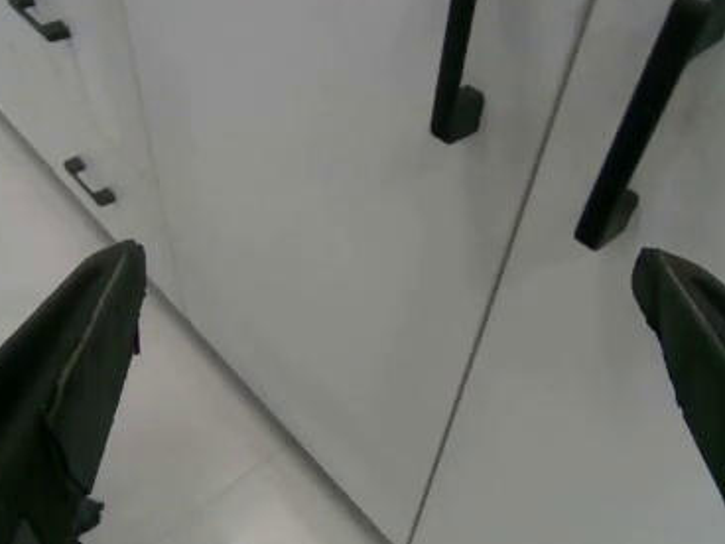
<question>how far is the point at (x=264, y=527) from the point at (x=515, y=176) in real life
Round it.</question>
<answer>about 61 cm</answer>
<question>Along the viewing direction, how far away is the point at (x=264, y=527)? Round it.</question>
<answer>about 76 cm</answer>
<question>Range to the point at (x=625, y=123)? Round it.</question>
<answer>about 21 cm</answer>
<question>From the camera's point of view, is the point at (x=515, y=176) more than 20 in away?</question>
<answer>no</answer>
